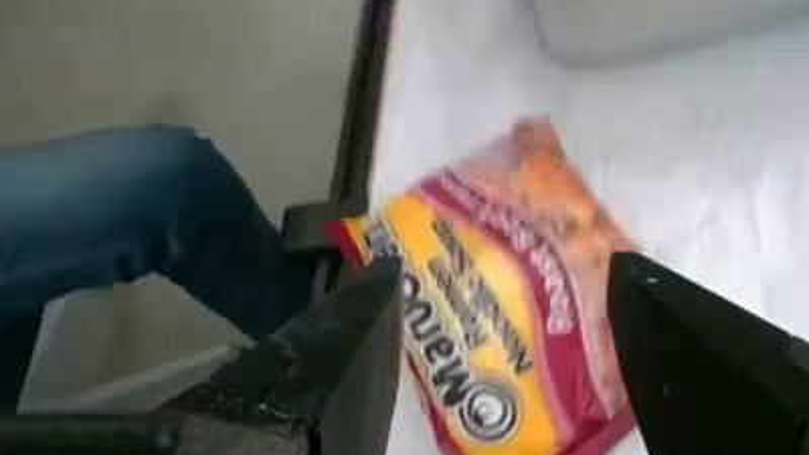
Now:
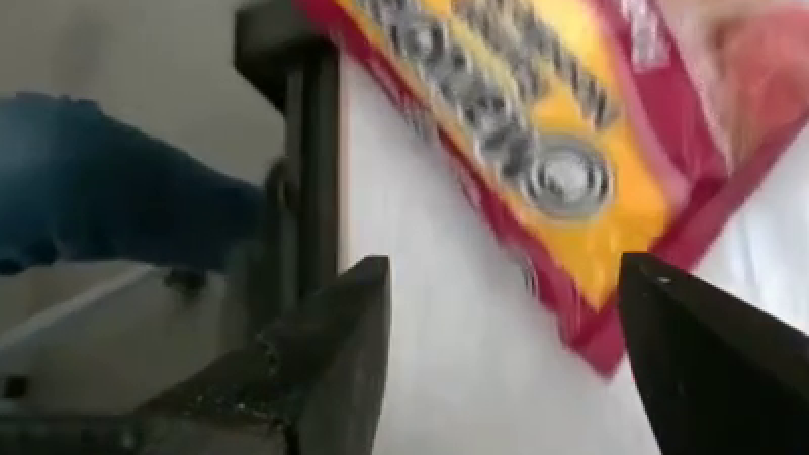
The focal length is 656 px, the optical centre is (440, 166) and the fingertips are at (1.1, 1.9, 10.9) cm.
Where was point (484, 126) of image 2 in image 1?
[437, 362]
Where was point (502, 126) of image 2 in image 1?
[450, 363]
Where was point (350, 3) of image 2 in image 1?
[361, 245]
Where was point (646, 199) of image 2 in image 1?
[542, 432]
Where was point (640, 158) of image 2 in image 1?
[542, 401]
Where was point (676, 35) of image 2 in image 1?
[580, 311]
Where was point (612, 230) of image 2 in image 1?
[516, 453]
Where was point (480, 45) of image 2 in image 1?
[442, 298]
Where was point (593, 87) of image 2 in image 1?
[517, 343]
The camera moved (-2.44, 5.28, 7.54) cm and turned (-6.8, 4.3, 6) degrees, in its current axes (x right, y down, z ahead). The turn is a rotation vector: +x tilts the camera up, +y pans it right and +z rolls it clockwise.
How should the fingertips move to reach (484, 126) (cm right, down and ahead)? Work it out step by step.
Same point in image 1: (437, 362)
Lens distortion: small
With the camera's turn undone = (437, 362) rotated by (6.8, -4.3, -6) degrees = (404, 282)
Disparity in y = 282 - 126 = 156 px
Pixels from centre = 282 - 166 = 116 px
Depth = (focal length * move down - pixels from centre * move ahead) / disparity = (656 * 5.28 - 116 * 7.54) / 156 = (3463.68 - 874.64) / 156 = 2589.04 / 156 = 16.6 cm
Right of the camera = (x - centre x) * depth / focal length = (484 - 440) * 16.6 / 656 = 1.1 cm
Down from the camera = (y - centre y) * depth / focal length = (126 - 166) * 16.6 / 656 = -1.0 cm
From the fingertips = (right, down, depth) - fingertips = (1.1, -1.0, 16.6) - (1.1, 1.9, 10.9) = (0.0, -2.9, 5.7) cm
Between the fingers? no
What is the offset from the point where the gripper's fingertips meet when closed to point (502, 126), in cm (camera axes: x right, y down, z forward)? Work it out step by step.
Same point in image 1: (450, 363)
Lens distortion: small
With the camera's turn undone = (450, 363) rotated by (6.8, -4.3, -6) degrees = (417, 281)
Disparity in y = 281 - 126 = 155 px
Pixels from centre = 281 - 166 = 115 px
Depth = (focal length * move down - pixels from centre * move ahead) / disparity = (656 * 5.28 - 115 * 7.54) / 155 = (3463.68 - 867.1) / 155 = 2596.58 / 155 = 16.8 cm
Right of the camera = (x - centre x) * depth / focal length = (502 - 440) * 16.8 / 656 = 1.6 cm
Down from the camera = (y - centre y) * depth / focal length = (126 - 166) * 16.8 / 656 = -1.0 cm
From the fingertips = (right, down, depth) - fingertips = (1.6, -1.0, 16.8) - (1.1, 1.9, 10.9) = (0.5, -2.9, 5.9) cm
Between the fingers? no
